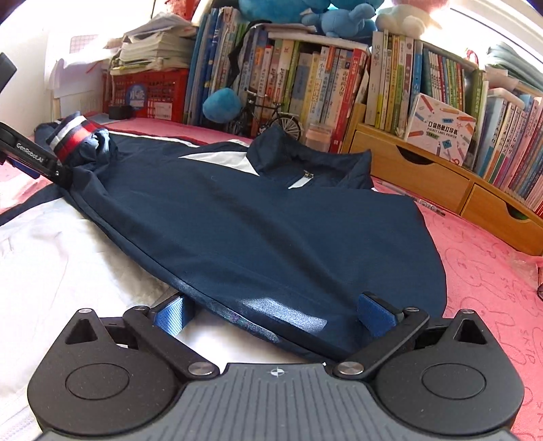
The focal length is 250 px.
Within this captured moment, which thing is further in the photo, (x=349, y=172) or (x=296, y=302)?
(x=349, y=172)

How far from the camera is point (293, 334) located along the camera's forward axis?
121 millimetres

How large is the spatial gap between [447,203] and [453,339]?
16.45 inches

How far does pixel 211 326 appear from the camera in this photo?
127 millimetres

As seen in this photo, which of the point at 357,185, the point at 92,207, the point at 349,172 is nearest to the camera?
the point at 92,207

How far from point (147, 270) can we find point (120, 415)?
0.389 ft

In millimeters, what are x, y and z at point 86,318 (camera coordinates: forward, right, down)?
(69, -69, 30)

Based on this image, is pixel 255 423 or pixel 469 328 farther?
pixel 469 328

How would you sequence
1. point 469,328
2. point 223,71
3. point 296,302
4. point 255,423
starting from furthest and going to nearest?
point 223,71 > point 296,302 > point 469,328 > point 255,423

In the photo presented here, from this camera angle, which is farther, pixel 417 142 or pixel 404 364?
pixel 417 142

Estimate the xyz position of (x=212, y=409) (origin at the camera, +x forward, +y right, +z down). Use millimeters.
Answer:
(42, -13, 36)

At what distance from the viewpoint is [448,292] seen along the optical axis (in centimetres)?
21.3

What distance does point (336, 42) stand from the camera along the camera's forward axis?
0.362m

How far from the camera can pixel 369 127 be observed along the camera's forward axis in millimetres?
412

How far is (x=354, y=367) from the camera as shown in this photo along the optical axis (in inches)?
2.22

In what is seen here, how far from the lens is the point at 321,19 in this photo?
36.2 centimetres

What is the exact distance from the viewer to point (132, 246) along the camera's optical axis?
155 millimetres

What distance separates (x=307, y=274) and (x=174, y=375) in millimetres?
125

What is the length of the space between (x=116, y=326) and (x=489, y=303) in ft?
1.082

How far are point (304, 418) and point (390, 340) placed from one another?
1.58 inches

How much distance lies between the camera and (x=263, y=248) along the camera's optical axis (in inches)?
7.10

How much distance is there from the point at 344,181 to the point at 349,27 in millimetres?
335

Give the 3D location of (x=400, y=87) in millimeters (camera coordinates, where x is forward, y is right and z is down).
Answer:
(392, 238, -283)
